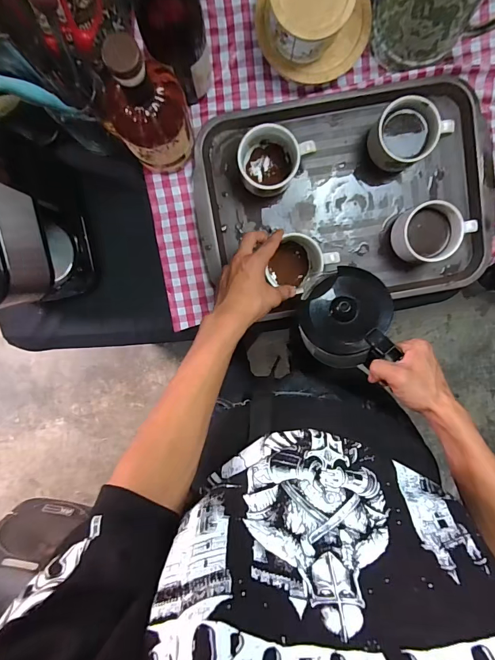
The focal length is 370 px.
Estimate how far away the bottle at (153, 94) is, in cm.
44.5
